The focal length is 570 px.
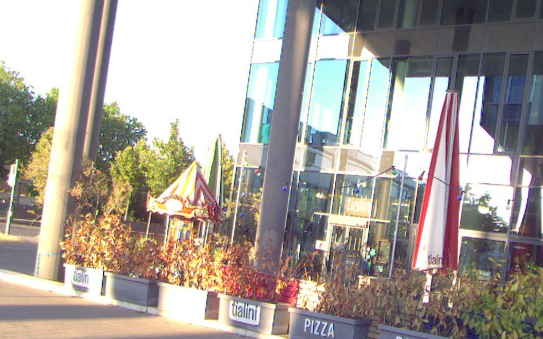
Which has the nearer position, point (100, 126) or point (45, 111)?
point (100, 126)

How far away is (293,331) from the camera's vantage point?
7328mm

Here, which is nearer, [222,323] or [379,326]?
[379,326]

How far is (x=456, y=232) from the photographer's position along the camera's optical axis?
1027cm

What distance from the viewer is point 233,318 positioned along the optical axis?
7.95m

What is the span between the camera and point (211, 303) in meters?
8.32

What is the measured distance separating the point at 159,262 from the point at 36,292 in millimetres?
2644

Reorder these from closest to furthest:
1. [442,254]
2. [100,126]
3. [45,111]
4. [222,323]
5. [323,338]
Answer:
[323,338], [222,323], [442,254], [100,126], [45,111]

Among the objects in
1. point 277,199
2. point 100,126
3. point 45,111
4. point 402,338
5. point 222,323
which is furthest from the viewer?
point 45,111

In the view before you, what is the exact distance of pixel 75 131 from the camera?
12.1 m

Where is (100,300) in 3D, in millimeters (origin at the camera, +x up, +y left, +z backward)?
(-2140, 2873, -9649)

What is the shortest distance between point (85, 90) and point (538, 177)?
10.8 metres

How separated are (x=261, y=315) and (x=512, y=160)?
379 inches

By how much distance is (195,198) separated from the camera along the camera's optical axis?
1188 cm

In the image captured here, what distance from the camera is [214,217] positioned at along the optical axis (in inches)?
463

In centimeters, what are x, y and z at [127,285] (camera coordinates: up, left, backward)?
(-180, 230, -921)

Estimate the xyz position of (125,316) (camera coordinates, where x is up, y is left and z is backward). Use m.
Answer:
(-2.12, 2.16, -8.46)

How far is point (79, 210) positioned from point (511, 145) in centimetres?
1068

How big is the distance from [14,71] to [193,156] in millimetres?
50439

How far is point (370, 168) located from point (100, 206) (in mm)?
7879

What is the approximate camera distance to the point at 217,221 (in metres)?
12.0

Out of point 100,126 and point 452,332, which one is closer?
point 452,332

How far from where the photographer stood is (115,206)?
1224 centimetres
